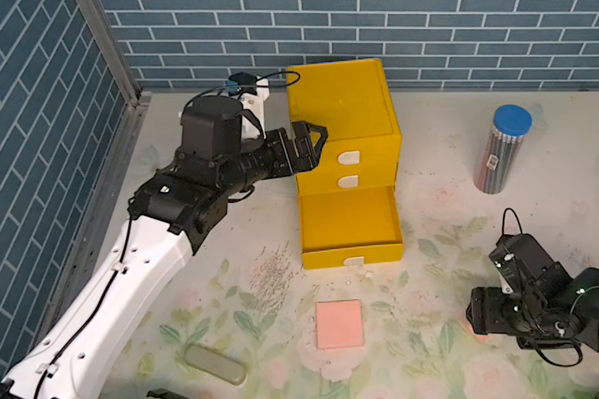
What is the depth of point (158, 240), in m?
0.494
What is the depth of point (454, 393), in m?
0.813
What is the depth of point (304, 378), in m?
0.825
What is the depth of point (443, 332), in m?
0.872
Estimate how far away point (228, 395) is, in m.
0.800
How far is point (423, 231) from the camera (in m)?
0.993
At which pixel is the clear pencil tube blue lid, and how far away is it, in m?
(512, 121), 0.919 m
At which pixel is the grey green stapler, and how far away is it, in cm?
(214, 363), 80.6 cm
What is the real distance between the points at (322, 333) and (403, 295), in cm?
16.2
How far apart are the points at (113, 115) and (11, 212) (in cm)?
40.6
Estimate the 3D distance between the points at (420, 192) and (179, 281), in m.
0.500
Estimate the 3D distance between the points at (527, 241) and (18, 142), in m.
0.828
